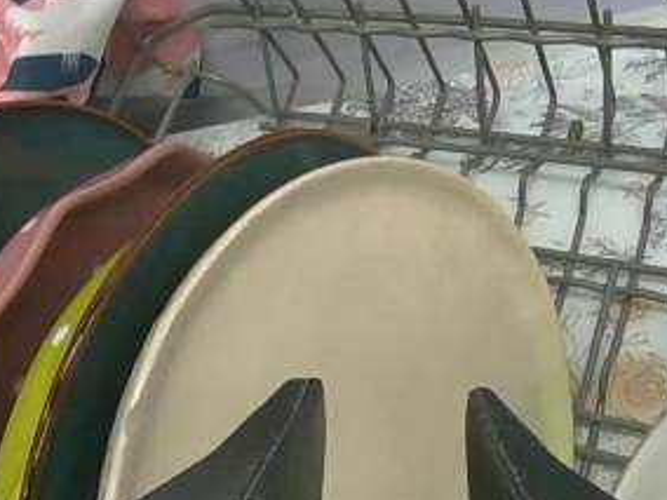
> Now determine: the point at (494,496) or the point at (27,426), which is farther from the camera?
The point at (27,426) sits farther back.
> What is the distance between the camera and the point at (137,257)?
Estimated at 0.228 m.
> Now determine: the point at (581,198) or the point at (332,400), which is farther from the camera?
The point at (581,198), by depth.
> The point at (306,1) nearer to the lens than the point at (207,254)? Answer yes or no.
no
